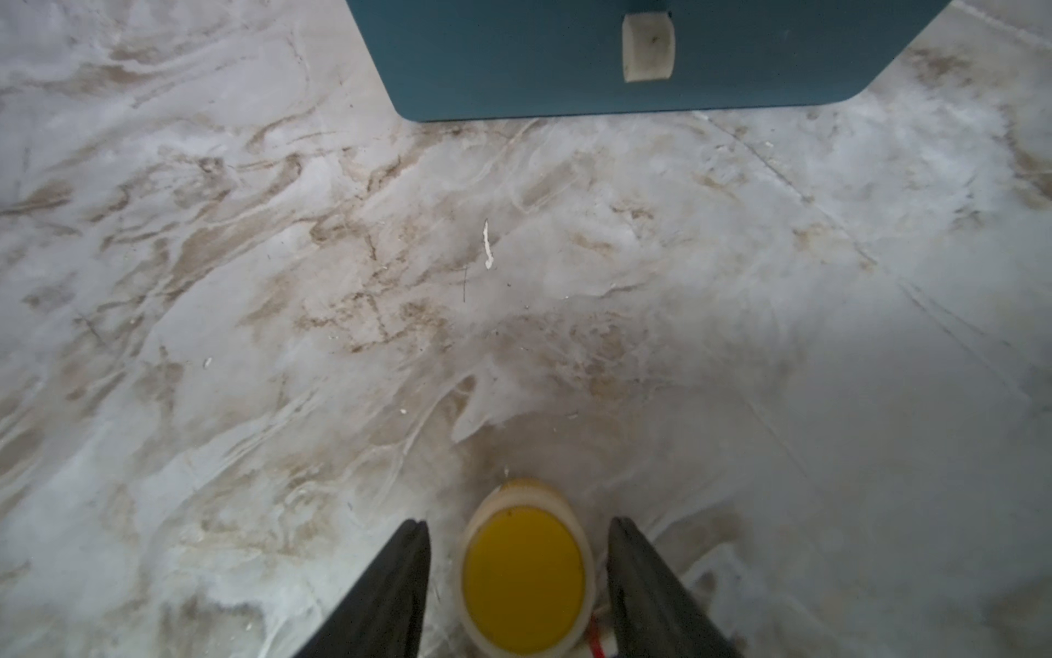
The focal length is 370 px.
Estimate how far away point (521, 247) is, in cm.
14.1
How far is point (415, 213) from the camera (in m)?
0.147
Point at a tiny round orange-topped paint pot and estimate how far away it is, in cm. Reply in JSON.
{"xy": [524, 576], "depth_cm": 9.1}
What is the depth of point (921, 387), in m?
0.123
